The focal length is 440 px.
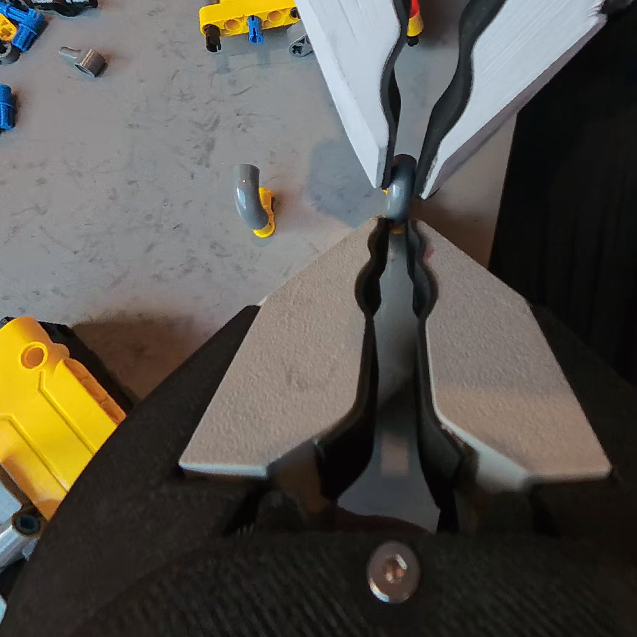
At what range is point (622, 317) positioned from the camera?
21.5 centimetres

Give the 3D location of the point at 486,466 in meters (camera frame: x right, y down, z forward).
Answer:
(0.026, 0.022, 0.065)

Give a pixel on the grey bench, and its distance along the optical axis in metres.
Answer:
[113,150], 0.172 metres

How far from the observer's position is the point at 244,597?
5.4cm

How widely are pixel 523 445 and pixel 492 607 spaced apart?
24 millimetres

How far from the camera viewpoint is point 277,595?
54 mm

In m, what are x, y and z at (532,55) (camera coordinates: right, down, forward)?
(0.044, -0.054, 0.077)

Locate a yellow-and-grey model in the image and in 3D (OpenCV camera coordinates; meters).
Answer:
(6,422), at (-0.074, 0.023, 0.129)

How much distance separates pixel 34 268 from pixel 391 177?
12.8cm

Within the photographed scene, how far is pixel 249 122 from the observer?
0.539 feet

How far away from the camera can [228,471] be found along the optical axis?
71 millimetres

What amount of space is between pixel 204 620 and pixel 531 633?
3.4 centimetres

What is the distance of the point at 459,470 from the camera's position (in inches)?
2.78

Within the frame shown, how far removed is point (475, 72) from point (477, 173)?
0.069 meters

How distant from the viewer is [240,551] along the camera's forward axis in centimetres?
5.8

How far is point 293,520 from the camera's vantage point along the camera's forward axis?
6.3 centimetres
